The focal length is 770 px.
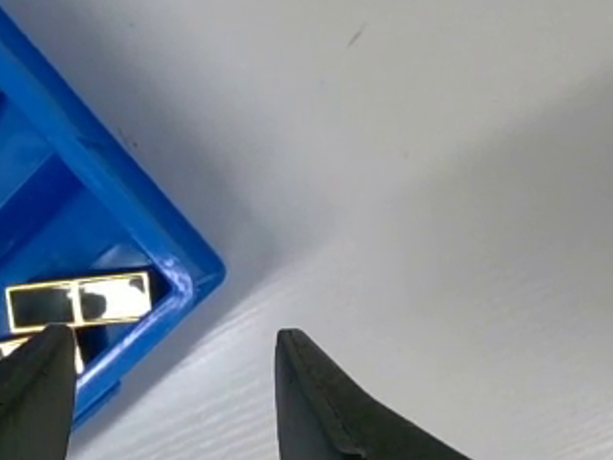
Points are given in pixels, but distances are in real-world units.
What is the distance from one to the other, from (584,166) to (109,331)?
231 mm

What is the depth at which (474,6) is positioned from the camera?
36.1cm

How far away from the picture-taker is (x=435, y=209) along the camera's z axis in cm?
36.5

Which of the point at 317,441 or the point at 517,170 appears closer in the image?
the point at 317,441

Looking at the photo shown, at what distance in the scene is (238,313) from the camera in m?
0.374

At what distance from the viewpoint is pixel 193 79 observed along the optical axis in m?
0.374

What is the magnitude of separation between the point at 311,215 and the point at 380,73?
73 mm

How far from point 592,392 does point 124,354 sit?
209mm

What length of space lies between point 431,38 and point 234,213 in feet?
0.397

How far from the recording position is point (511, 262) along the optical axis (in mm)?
362

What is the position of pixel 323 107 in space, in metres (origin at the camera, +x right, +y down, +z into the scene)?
(0.007, -0.058, 0.368)

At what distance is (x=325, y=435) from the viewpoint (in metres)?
0.092

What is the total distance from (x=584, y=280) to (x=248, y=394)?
0.162 metres

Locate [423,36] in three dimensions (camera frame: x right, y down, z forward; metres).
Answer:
(0.052, -0.088, 0.364)

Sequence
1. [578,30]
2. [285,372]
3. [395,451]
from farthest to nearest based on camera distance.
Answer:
[578,30] → [285,372] → [395,451]

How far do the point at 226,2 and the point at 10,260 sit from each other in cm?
16.7

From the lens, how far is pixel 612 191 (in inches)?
14.09

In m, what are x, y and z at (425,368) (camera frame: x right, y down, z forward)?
(0.054, 0.064, 0.367)

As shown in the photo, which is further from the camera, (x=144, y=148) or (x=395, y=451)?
(x=144, y=148)

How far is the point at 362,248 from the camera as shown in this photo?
368 mm

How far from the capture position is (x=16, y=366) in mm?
114

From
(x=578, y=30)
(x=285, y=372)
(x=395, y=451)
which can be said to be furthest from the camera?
(x=578, y=30)
